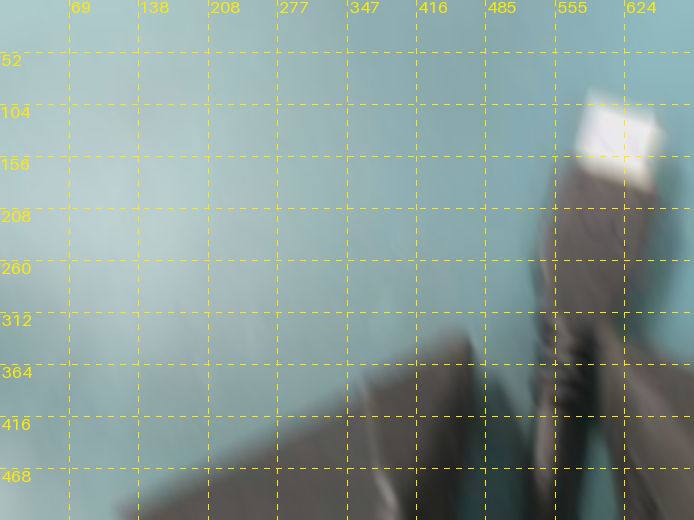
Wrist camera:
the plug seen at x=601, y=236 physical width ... 12 mm
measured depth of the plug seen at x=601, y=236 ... 134 mm
